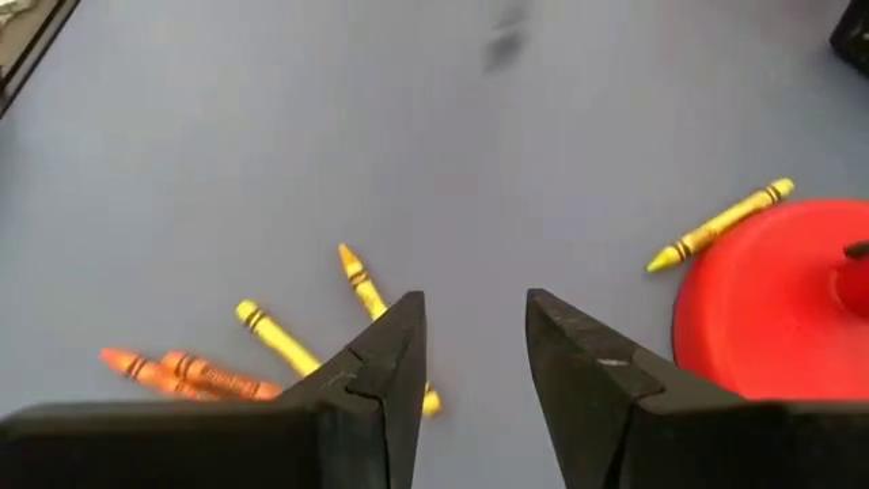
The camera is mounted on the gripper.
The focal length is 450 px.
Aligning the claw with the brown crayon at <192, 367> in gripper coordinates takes 11.9 cm left and 6.5 cm down.
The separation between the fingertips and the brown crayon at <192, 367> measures 15.3 cm.
